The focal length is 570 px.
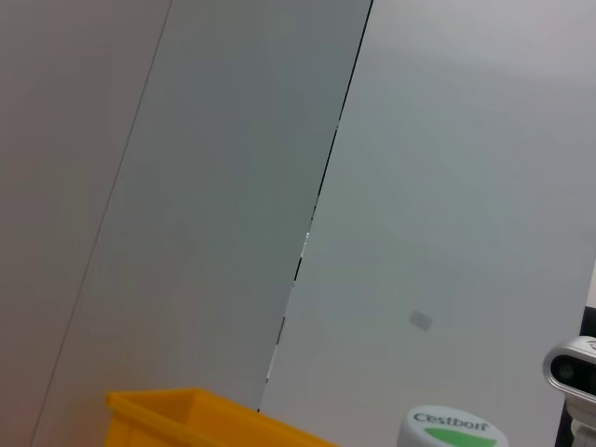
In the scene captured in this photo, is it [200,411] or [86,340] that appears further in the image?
[200,411]

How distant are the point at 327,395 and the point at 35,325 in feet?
1.530

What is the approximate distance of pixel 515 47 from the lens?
82.6cm

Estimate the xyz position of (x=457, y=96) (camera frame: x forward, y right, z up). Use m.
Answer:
(0.840, 0.244, 0.191)

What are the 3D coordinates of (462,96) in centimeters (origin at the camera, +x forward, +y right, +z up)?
(83.8, 25.0, 19.0)

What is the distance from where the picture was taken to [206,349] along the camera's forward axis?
2.286 ft

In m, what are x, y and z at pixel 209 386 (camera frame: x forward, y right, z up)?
(0.720, -0.104, -0.203)

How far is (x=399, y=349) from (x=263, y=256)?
0.775 feet

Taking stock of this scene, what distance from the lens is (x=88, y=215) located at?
1.643ft

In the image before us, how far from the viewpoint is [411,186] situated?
2.753ft

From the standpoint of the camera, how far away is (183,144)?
587 mm

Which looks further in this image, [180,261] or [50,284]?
[180,261]

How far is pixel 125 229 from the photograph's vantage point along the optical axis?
541 millimetres

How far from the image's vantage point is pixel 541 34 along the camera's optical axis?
818 mm

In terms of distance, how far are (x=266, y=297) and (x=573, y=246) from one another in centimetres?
41.9

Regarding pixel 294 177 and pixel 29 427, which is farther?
pixel 294 177

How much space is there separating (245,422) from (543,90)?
1.979ft

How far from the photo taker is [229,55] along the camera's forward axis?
623 millimetres

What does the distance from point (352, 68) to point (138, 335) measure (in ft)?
1.752

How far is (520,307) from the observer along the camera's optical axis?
0.772 metres

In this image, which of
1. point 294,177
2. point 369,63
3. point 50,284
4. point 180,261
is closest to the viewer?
point 50,284

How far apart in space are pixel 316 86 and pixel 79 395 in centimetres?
50.2

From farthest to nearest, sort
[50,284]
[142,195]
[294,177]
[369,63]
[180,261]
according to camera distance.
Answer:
1. [369,63]
2. [294,177]
3. [180,261]
4. [142,195]
5. [50,284]
